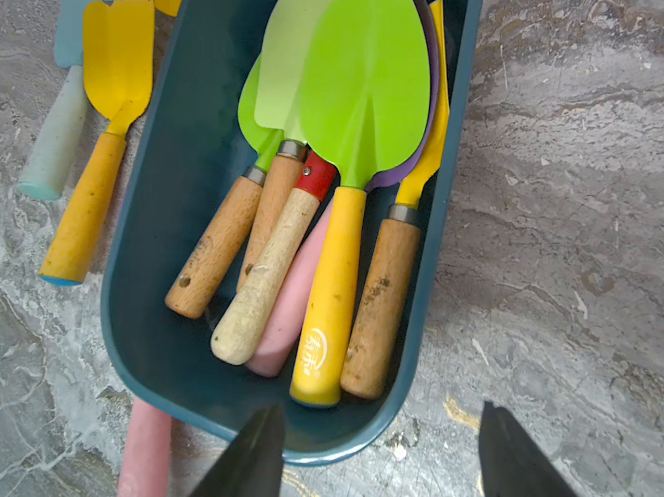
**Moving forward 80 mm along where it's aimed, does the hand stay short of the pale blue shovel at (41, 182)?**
yep

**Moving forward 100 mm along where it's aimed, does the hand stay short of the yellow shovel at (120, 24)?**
yep

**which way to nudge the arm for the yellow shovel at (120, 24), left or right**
To reach the yellow shovel at (120, 24), the hand has to go left.

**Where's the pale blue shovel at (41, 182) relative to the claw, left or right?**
For alignment with the pale blue shovel at (41, 182), the direction of travel is left.

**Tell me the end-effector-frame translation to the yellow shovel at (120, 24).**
In the gripper frame, the offset from the fingertips to the yellow shovel at (120, 24) is 204 mm to the left, 65 mm up and 264 mm forward.

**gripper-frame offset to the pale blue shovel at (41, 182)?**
Using the gripper's own axes, the move from the fingertips to the pale blue shovel at (41, 182) is 241 mm to the left, 26 mm down and 190 mm forward.

